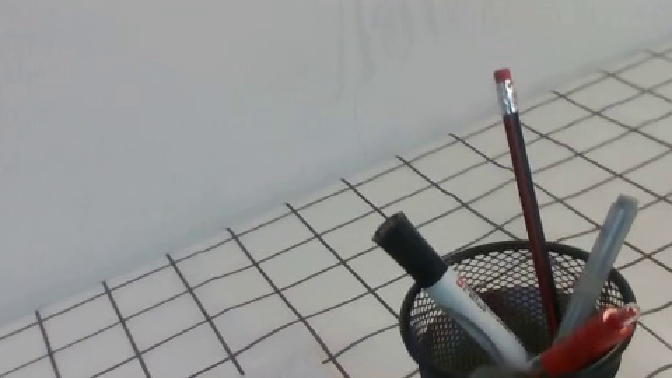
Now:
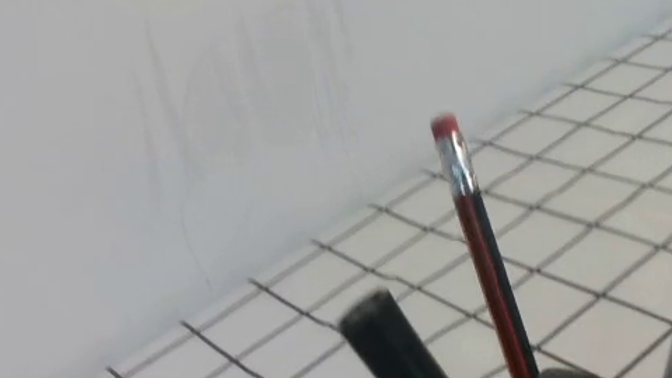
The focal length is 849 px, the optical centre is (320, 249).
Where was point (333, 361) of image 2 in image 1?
[449, 219]
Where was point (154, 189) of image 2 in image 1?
[339, 75]
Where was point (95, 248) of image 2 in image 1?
[291, 113]
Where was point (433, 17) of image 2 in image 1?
out of view
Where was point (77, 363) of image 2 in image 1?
[266, 194]
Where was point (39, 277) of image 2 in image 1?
[250, 128]
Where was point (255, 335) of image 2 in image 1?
[395, 194]
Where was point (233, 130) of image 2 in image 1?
[403, 38]
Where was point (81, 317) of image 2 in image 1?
[274, 161]
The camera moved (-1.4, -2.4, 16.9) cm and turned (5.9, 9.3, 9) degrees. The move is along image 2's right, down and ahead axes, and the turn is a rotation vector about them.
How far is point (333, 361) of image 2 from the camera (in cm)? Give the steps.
Match in image 1: (449, 219)
Lens distortion: small
Corrected for the turn = (449, 219) rotated by (-5.9, -9.3, -9) degrees = (311, 297)
Disparity in y = 297 - 361 = -64 px
Pixels from centre = 297 - 249 = 48 px
Depth = (focal length * move down - pixels from centre * move ahead) / disparity = (849 * (-2.4) - 48 * 16.9) / (-64) = (-2037.6 - 811.2) / (-64) = -2848.8 / (-64) = 44.5 cm
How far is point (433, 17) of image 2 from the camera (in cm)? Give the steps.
Match in image 1: out of view, so can't triangulate
Estimated depth ≈ 55.0 cm
